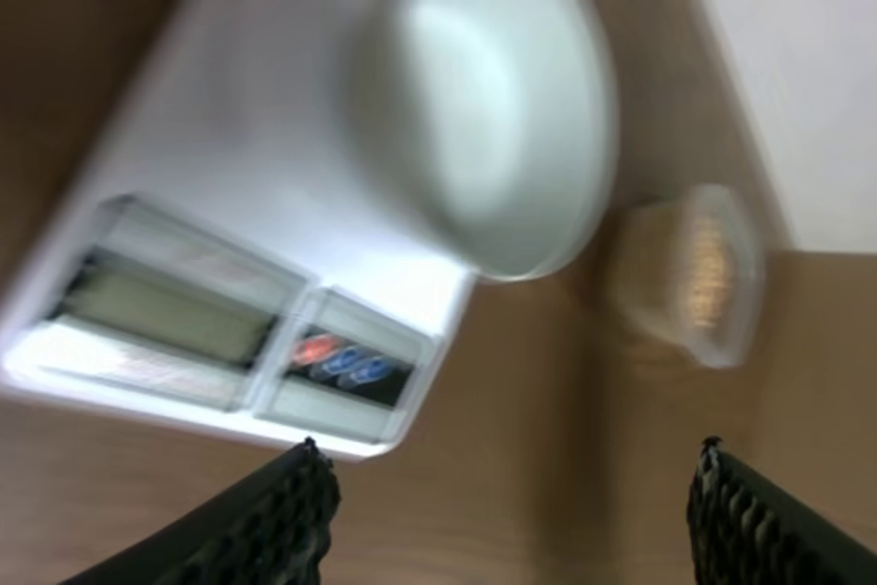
Operator: How far ahead along the tool axis is the bowl at (x=483, y=130) from the TCP, in cm? No need to be exact. Write numbers in words.
Robot: eighteen centimetres
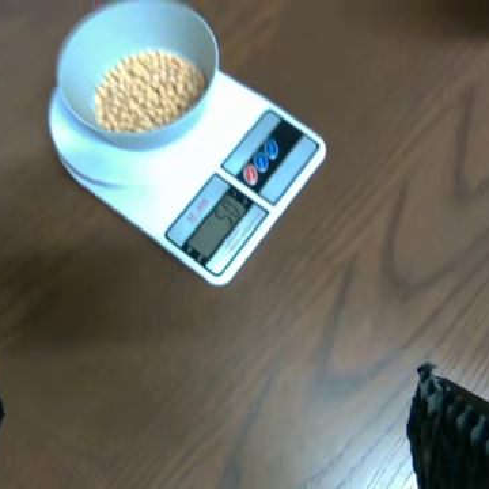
Operator: How far ahead along the tool axis is the bowl at (x=80, y=61) from the TCP, in cm? No need to be exact. Write numbers in words.
Robot: thirty centimetres
